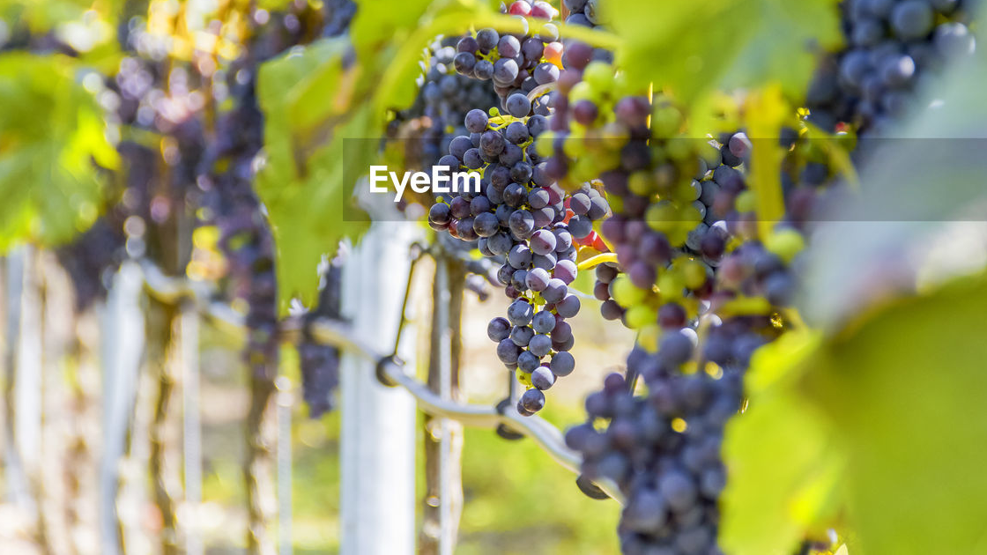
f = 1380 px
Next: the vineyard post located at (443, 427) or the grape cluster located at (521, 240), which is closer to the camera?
The grape cluster
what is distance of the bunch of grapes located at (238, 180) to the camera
Roughly 1293 mm
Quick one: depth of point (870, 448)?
Roughly 453 mm
